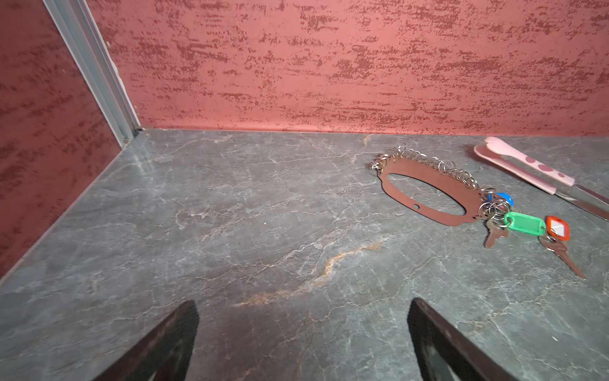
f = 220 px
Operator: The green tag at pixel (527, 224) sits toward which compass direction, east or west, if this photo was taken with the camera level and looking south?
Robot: west
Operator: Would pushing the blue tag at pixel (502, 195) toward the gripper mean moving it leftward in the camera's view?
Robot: yes
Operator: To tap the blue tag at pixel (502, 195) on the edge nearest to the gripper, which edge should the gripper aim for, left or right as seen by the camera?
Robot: left
